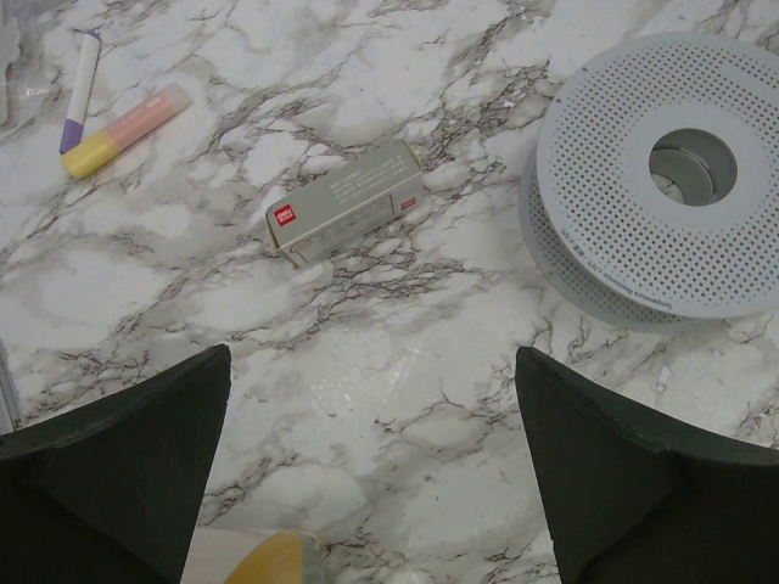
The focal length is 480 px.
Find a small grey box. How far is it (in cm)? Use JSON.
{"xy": [347, 200], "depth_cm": 32.9}
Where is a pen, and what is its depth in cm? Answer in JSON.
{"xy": [80, 85], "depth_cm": 42.4}
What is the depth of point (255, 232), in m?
0.389
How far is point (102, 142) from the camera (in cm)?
40.1
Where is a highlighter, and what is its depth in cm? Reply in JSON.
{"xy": [123, 134], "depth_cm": 40.4}
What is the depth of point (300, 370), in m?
0.362
